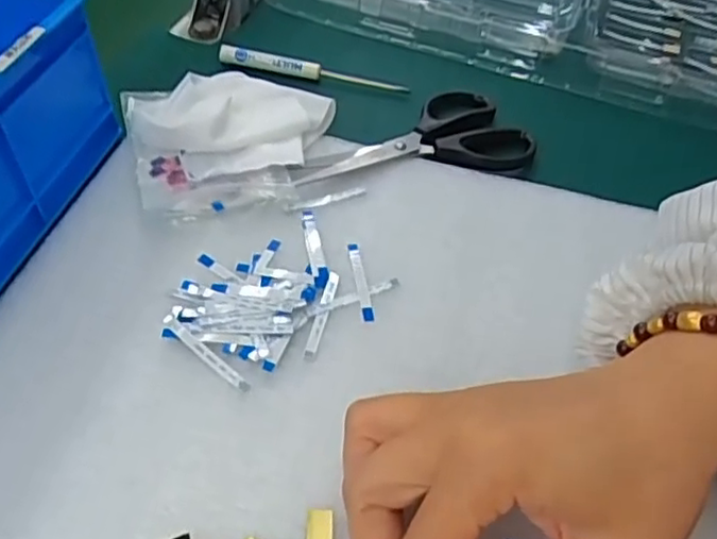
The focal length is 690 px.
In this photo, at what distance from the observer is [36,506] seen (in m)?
0.262

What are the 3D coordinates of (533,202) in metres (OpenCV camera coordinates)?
(0.101, -0.039, 0.400)

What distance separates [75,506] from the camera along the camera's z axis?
0.868 feet

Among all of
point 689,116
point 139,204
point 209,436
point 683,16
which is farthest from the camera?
point 683,16

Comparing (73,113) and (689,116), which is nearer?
(73,113)

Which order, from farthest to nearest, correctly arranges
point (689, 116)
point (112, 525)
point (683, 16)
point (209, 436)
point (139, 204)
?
point (683, 16) → point (689, 116) → point (139, 204) → point (209, 436) → point (112, 525)

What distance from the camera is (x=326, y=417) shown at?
297 mm

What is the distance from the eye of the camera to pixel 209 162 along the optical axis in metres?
0.388

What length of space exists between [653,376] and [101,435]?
0.218 metres

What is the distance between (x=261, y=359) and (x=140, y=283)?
0.250 ft

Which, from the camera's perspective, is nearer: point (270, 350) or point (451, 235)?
point (270, 350)

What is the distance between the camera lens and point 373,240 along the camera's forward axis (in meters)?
0.365

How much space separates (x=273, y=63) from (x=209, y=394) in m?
0.264

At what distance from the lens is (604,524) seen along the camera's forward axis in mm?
216

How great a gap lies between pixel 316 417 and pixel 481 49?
323 mm

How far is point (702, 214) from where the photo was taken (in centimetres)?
33.1

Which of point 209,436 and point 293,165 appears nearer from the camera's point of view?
point 209,436

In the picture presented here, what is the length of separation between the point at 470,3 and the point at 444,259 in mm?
288

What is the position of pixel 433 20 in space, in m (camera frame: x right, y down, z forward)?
(0.056, -0.183, 0.515)

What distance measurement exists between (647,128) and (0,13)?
39.6 cm

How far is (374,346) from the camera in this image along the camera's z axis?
32.4 cm

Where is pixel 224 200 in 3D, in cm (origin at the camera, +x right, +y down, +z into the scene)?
(-7.2, -3.7, 37.2)

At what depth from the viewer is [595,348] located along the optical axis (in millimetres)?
309
